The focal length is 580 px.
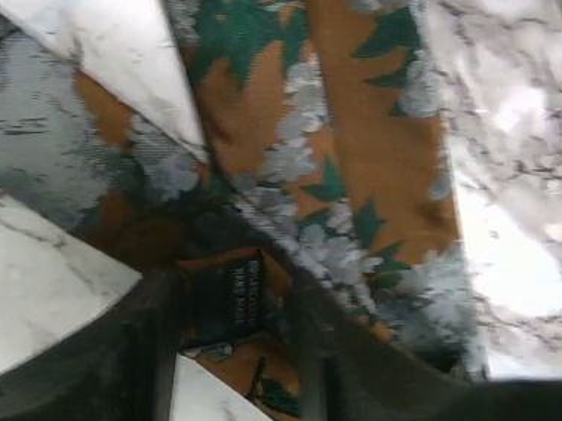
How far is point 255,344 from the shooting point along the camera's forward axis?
0.156 meters

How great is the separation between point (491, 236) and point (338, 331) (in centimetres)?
10.2

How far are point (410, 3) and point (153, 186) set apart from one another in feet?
0.252

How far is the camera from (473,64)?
0.159 m

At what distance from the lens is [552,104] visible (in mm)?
172

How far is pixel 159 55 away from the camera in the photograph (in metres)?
0.133

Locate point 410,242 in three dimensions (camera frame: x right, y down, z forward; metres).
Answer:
(0.036, 0.009, 0.165)

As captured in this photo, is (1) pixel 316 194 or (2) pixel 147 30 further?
(1) pixel 316 194

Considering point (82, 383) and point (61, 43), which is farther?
point (61, 43)

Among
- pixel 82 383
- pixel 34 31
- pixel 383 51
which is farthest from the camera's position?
pixel 383 51

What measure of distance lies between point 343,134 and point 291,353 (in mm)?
60

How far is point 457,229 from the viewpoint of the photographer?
6.63 inches

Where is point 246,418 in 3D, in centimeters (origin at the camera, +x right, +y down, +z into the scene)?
(-1.1, 6.5, 18.0)

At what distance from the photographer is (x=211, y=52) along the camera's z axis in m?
0.134

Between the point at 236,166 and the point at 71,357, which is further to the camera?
the point at 236,166

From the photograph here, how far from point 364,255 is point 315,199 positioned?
24 mm

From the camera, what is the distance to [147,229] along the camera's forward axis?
14.3cm

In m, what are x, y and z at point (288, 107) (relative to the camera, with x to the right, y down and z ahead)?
(0.002, -0.025, 0.143)

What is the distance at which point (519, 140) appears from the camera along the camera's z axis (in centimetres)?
17.3

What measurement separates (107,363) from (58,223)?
6.3 centimetres

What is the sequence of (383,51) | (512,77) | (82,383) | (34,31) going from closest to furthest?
(82,383) → (34,31) → (383,51) → (512,77)

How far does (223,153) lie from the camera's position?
0.143 meters
